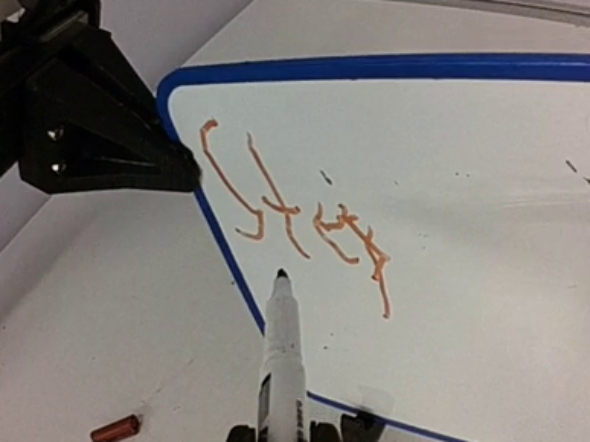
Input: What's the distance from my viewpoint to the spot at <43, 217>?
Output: Approximately 60.6 centimeters.
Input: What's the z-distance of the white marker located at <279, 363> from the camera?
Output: Approximately 11.3 centimeters.
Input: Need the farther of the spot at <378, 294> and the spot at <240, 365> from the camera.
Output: Probably the spot at <240, 365>.
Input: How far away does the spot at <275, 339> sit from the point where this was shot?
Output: It's roughly 12.1 centimeters from the lens.
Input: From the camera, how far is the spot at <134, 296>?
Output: Depth: 45.2 centimeters.
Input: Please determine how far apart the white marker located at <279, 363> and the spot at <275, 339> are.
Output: The distance is about 0.9 centimeters.
